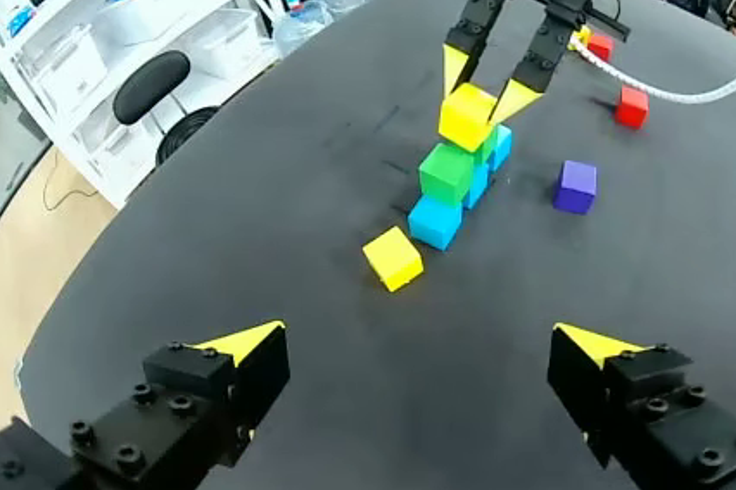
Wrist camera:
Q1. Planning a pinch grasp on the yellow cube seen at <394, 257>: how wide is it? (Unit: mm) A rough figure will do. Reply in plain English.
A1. The real-world width of the yellow cube seen at <394, 257> is close to 32 millimeters.

